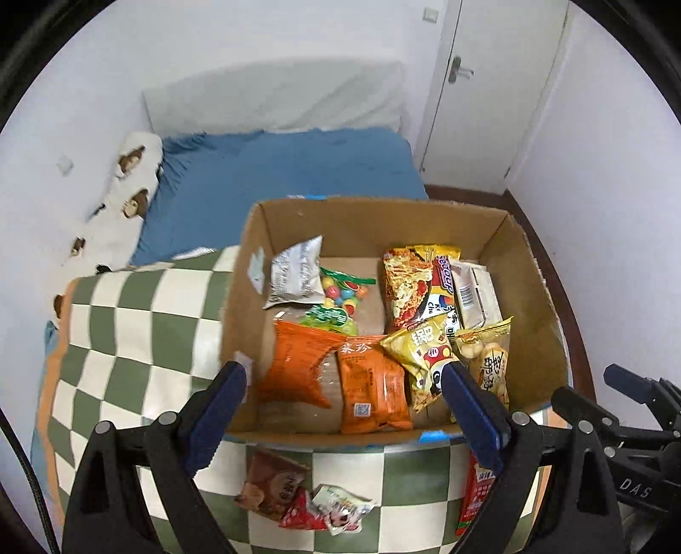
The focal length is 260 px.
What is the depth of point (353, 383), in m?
0.271
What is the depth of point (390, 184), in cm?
100.5
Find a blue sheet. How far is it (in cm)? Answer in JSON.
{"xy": [277, 171], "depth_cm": 102.6}
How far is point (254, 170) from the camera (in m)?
1.028
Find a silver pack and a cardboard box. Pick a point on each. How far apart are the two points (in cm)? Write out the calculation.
Silver pack: pixel (294, 277), depth ≈ 30.2 cm
Cardboard box: pixel (370, 217), depth ≈ 30.8 cm
Gap in the image plane ≈ 11.6 cm
Depth gap = 30.8 - 30.2 = 0.6 cm
Straight-line distance = √(gap in the image plane² + depth gap²) = √(11.6² + 0.6²) = 11.6 cm
